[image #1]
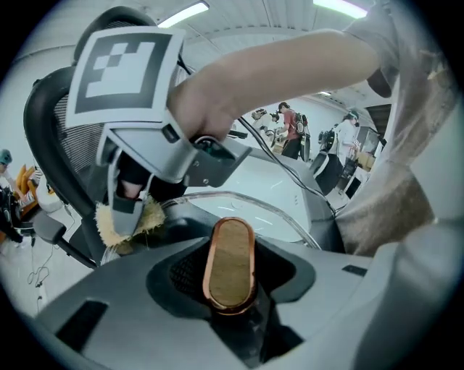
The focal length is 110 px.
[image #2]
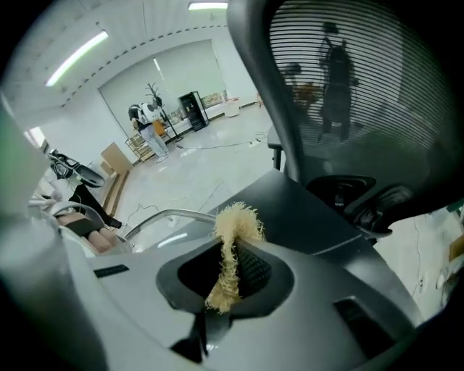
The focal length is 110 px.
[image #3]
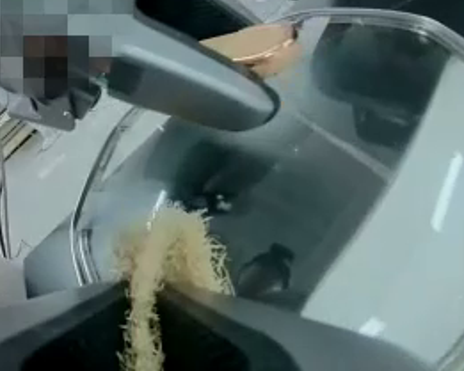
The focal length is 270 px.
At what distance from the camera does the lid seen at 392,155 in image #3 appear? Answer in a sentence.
It's about 14.5 cm away.
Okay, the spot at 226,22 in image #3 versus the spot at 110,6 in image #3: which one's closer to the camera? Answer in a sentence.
The spot at 110,6 in image #3 is nearer.
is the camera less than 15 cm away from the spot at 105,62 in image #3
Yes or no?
Yes
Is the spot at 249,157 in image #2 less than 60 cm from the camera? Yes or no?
No
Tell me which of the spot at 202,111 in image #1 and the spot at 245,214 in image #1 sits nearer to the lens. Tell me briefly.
The spot at 202,111 in image #1.
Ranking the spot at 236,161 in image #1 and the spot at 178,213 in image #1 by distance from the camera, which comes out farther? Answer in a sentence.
The spot at 178,213 in image #1 is farther.
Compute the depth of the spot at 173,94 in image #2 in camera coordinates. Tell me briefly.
238.4 cm.
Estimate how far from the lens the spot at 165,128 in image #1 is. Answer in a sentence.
It's 6.6 cm away.
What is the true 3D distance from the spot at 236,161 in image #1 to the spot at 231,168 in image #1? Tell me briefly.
Around 1.0 cm, point to point.
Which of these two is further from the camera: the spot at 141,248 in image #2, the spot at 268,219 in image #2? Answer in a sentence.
The spot at 141,248 in image #2 sits farther back.
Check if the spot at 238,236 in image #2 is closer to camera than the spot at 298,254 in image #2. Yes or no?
No
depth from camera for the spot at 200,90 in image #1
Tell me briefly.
Close to 7.0 cm.
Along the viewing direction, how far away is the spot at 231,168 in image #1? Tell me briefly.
Close to 12.4 cm.
